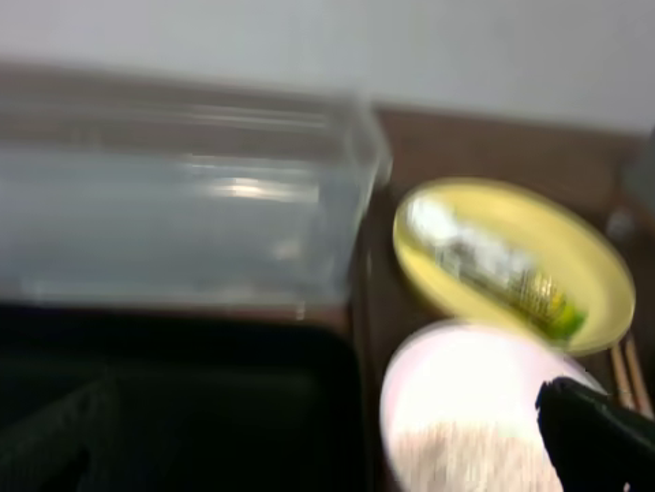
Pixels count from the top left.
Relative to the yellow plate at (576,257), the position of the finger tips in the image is lower.
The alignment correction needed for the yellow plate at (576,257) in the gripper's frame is 21 cm to the right and 10 cm down.
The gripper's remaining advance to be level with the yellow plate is 26 cm.
